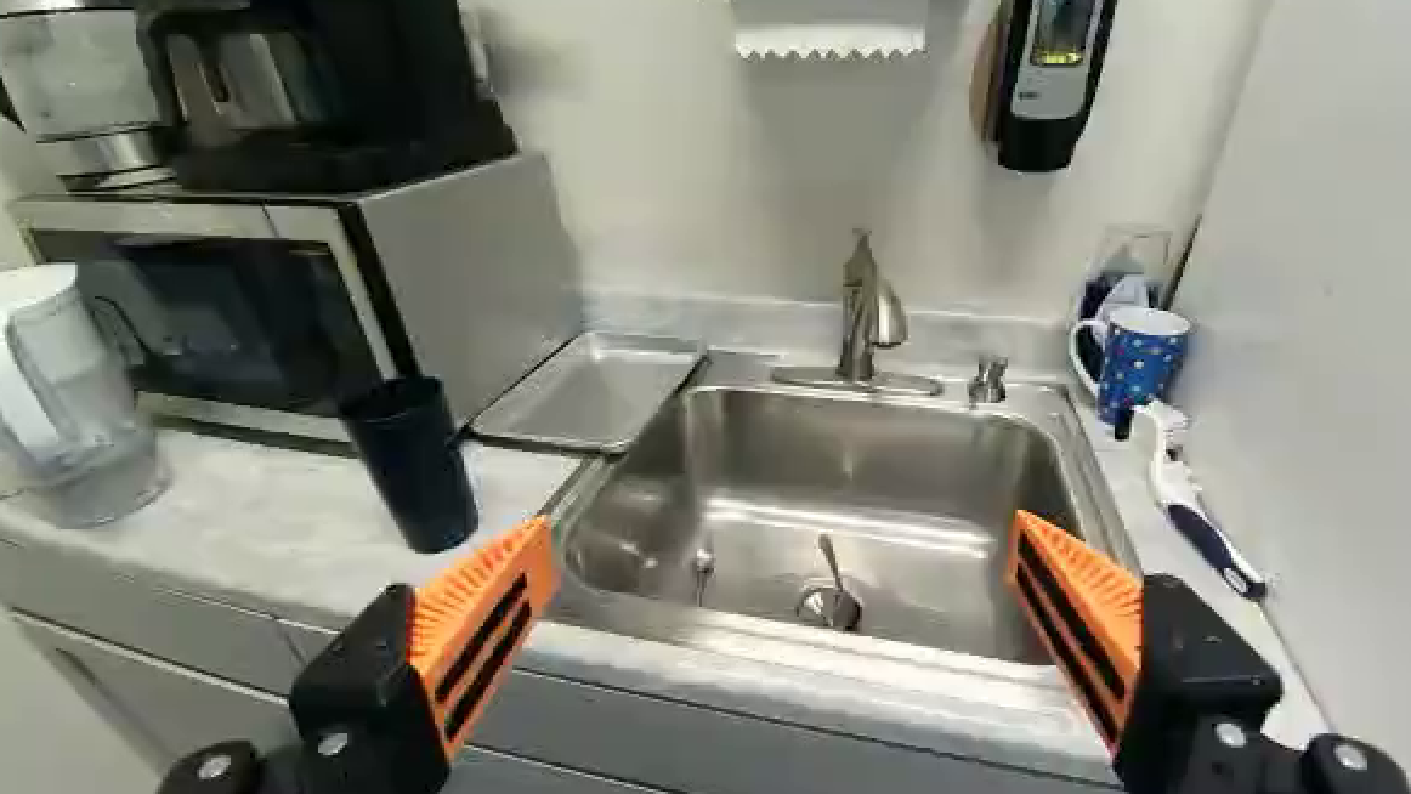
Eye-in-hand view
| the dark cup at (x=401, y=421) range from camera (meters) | 0.515 |
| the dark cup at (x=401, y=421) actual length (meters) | 0.179 |
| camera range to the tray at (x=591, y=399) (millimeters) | 859 |
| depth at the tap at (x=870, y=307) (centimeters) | 65.4 |
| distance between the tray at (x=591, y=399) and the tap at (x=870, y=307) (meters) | 0.446 |
